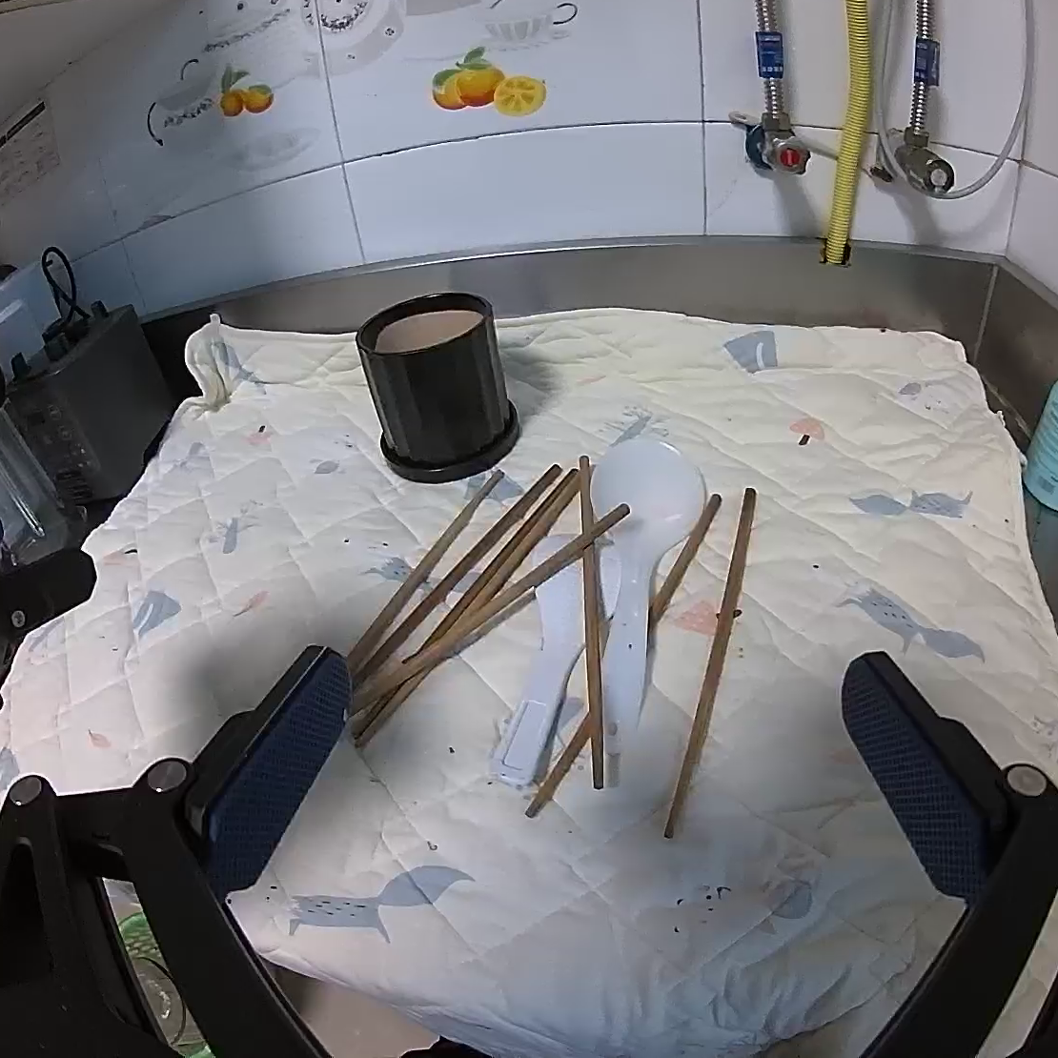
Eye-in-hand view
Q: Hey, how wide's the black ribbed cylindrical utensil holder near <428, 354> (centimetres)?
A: 9.6 cm
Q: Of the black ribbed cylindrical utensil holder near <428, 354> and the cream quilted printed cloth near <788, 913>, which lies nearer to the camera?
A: The cream quilted printed cloth
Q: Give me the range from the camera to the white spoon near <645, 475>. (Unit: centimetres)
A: 41.3 cm
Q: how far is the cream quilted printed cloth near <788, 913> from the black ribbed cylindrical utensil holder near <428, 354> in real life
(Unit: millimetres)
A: 372 mm
